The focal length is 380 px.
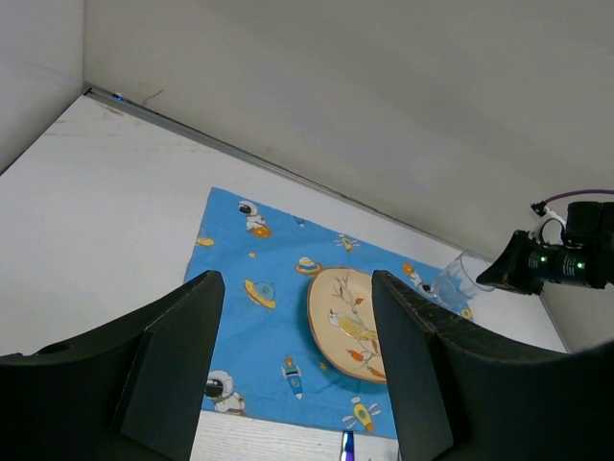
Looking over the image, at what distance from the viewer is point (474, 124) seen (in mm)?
724

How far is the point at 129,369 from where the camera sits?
0.075 metres

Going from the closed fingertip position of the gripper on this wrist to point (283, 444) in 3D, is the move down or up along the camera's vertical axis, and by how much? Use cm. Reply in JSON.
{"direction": "down", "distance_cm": 22.1}

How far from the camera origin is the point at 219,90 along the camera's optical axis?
0.679m

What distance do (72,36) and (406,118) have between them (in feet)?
1.889

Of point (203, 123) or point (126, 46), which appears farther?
point (203, 123)

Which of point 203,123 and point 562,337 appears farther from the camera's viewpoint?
point 562,337

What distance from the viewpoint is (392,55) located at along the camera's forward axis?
2.080 feet

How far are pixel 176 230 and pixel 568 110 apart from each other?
29.11 inches

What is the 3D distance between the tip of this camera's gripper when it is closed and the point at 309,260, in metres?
0.484

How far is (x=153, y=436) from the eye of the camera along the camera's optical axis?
86 millimetres

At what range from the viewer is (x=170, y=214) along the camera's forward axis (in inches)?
22.17

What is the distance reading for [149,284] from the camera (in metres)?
0.473

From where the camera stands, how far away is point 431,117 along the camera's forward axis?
2.344ft

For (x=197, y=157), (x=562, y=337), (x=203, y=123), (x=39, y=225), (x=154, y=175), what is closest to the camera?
(x=39, y=225)

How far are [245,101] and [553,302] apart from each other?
91.3 centimetres

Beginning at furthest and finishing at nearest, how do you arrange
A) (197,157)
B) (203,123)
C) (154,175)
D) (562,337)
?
(562,337)
(203,123)
(197,157)
(154,175)

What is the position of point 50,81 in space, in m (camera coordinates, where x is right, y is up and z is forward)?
(-0.387, 0.231, 0.553)

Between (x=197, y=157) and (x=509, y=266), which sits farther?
(x=197, y=157)

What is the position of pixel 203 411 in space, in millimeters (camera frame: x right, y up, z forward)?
(-116, -192, 408)

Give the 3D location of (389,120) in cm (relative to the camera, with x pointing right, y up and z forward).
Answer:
(15.2, 22.1, 72.0)

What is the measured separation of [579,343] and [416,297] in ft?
3.310

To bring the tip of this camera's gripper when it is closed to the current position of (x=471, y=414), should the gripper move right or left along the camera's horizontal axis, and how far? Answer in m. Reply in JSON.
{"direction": "right", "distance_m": 0.032}

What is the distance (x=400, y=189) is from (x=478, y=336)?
0.785 metres

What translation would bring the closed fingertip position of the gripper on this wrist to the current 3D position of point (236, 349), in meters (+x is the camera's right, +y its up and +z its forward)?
(-0.086, -0.126, 0.321)

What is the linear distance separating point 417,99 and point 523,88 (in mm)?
190

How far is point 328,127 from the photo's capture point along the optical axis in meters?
0.730
